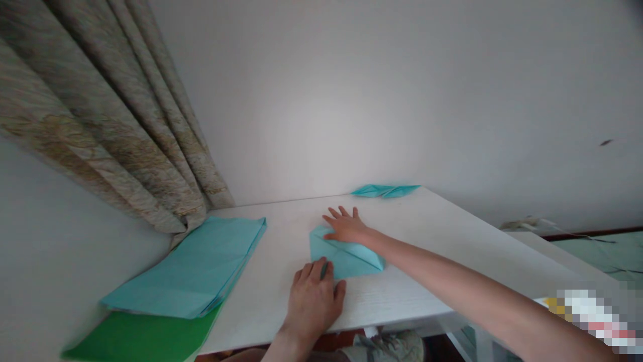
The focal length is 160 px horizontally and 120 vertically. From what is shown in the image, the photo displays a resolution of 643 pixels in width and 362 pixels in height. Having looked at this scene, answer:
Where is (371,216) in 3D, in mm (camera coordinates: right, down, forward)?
(179, 173, 507)

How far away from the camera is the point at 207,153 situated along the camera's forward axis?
0.480 metres

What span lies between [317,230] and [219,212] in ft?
1.338

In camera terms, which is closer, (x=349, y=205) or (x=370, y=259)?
(x=370, y=259)

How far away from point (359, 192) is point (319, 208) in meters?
0.190

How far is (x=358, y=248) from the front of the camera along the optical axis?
0.382 m

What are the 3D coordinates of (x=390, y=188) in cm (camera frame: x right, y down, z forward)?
(30.2, 6.6, 63.8)

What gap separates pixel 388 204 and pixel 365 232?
259 millimetres

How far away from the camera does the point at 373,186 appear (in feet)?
2.171

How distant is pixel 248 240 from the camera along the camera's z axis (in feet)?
1.429

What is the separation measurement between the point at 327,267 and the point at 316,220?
0.606 ft

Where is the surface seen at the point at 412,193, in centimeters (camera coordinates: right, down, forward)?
(37.7, 9.3, 61.4)

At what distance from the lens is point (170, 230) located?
1.338 ft

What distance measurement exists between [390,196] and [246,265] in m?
0.550

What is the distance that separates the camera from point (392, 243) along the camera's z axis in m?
0.316

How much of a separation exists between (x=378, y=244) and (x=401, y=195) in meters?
0.360

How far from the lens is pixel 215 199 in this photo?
586 millimetres

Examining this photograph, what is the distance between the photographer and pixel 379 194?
623mm

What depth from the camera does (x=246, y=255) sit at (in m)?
0.397
